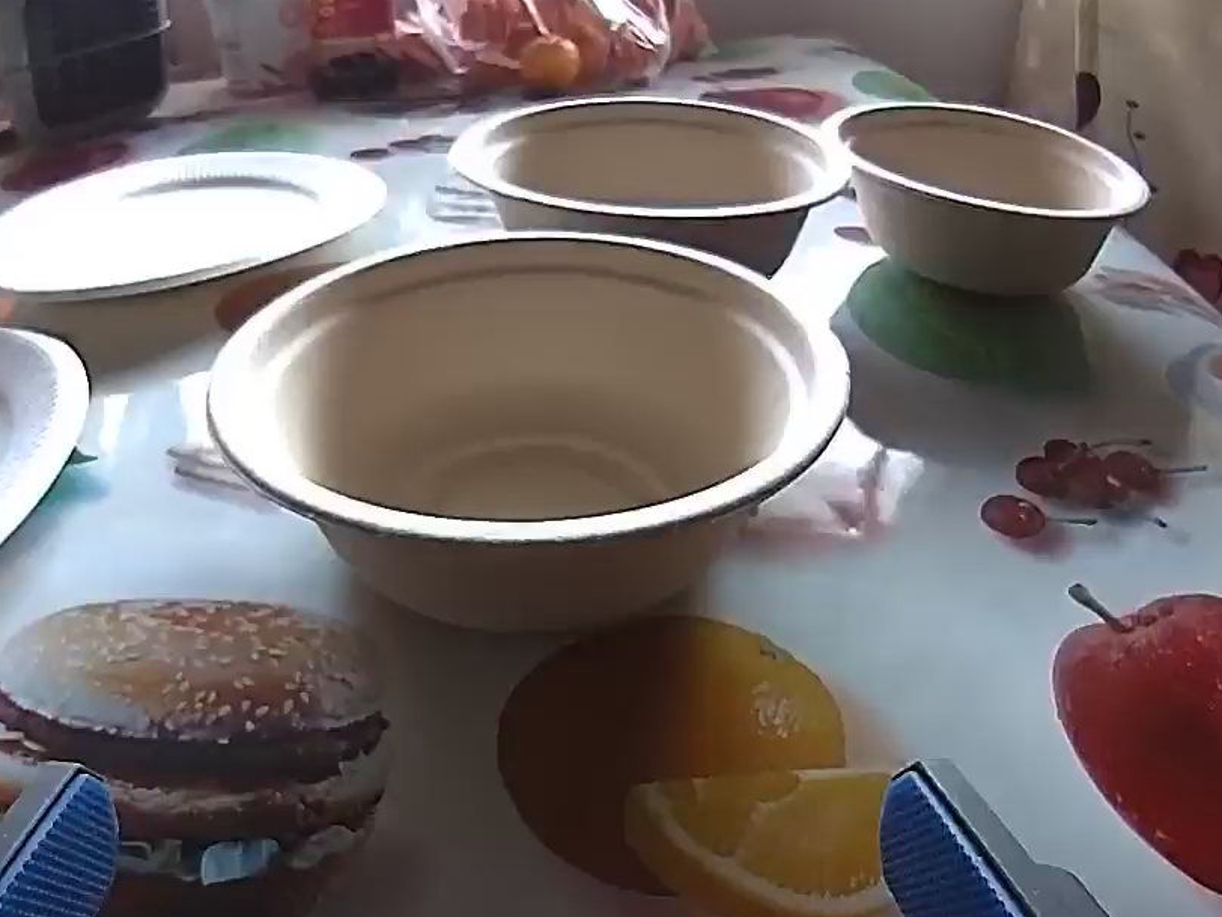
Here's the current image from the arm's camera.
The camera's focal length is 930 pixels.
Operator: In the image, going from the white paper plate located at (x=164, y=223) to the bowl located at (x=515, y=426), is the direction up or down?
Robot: down
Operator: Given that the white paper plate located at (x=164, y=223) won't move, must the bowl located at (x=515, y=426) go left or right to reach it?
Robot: left
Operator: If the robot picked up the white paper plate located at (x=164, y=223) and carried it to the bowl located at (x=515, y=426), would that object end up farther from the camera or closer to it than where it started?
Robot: closer
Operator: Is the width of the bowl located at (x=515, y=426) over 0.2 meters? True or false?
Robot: false
